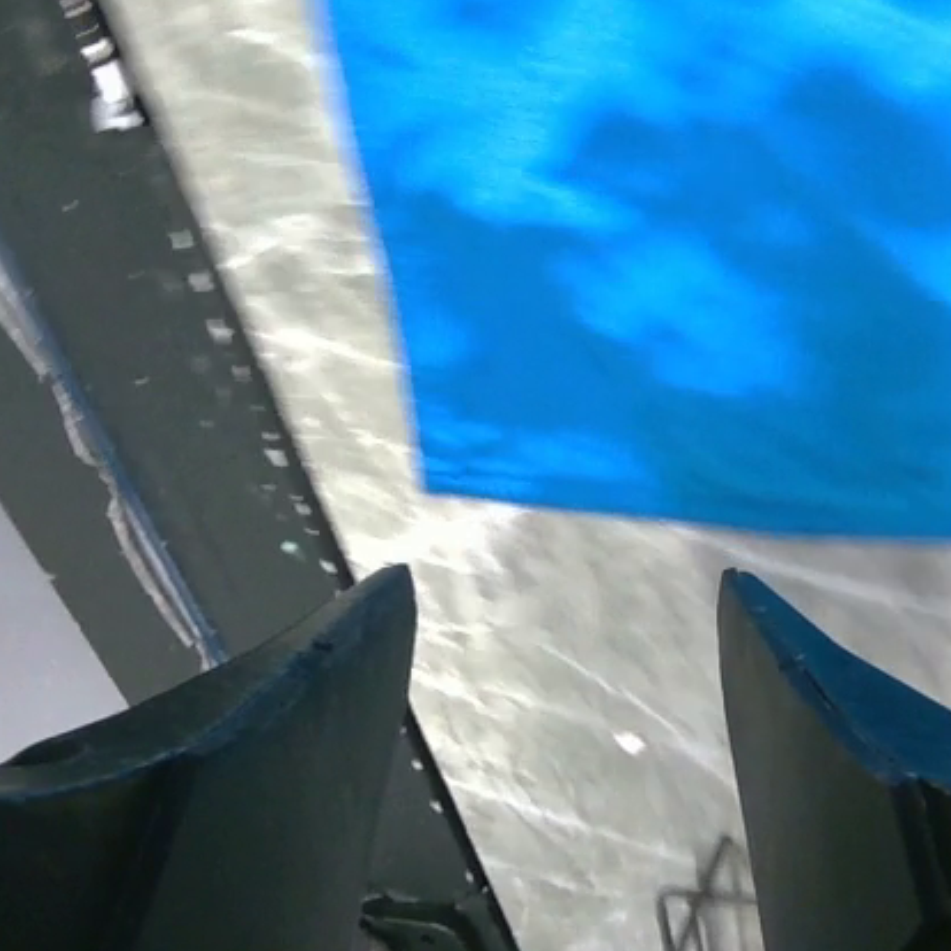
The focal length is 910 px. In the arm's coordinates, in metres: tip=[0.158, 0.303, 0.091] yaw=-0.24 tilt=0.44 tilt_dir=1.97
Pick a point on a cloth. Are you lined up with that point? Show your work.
Cloth: pixel (798, 233)
Where the gripper would land: (665, 400)
Error right in the image ~ 0.027 m
Error up in the image ~ 0.042 m
Image right, in the arm's axes = (cos(yaw), sin(yaw)) = (cos(-0.24), sin(-0.24)) = (0.971, -0.238)
Image up, in the arm's axes = (-sin(yaw), cos(yaw)) = (0.238, 0.971)
Move = error right * image right + error up * image up = 0.027 * (0.971, -0.238) + 0.042 * (0.238, 0.971) = (0.036, 0.034) m
New position = tip + move = (0.158, 0.303) + (0.036, 0.034) = (0.194, 0.337) m
Distance to move = sqrt(0.036**2 + 0.034**2) = 0.050 m
Lined up (within 0.02 m)? 0.050 >= 0.02, so no
